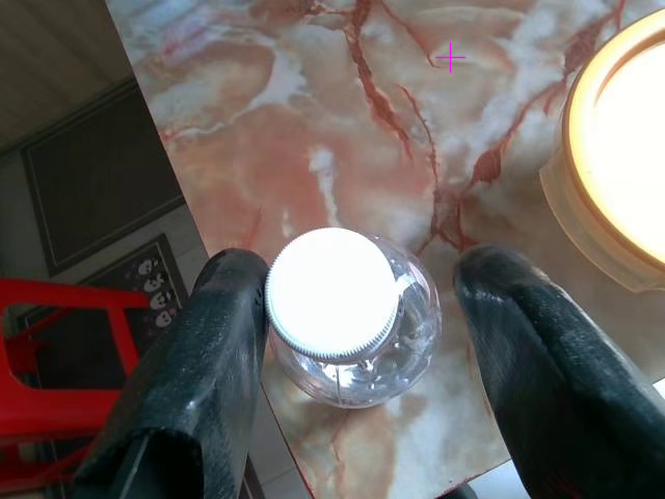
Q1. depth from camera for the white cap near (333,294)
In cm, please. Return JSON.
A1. {"estimate_cm": 8.6}

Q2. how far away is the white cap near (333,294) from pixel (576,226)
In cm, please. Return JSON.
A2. {"estimate_cm": 12.8}

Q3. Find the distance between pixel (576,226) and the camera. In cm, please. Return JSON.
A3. {"estimate_cm": 16.7}

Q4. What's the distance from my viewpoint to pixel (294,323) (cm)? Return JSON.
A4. {"estimate_cm": 8.3}

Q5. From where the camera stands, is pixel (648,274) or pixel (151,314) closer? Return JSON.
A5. {"estimate": "pixel (648,274)"}

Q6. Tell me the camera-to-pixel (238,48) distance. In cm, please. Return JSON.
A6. {"estimate_cm": 29.3}

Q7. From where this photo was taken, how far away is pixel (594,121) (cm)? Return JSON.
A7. {"estimate_cm": 16.9}

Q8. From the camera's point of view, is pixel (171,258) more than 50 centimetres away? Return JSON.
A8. {"estimate": true}

